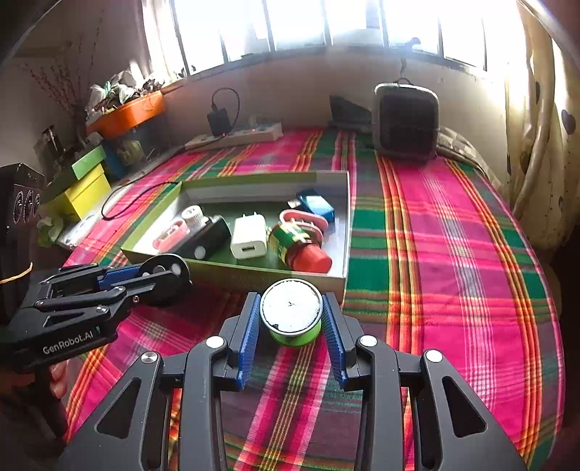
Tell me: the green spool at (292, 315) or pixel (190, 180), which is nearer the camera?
the green spool at (292, 315)
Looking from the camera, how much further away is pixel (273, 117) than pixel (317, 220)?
about 30.6 centimeters
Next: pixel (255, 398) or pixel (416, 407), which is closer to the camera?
pixel (416, 407)
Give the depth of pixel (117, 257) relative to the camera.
about 25.6 centimeters
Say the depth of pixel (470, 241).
about 18.7 centimeters
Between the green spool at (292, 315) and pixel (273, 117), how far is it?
about 55.9 centimeters
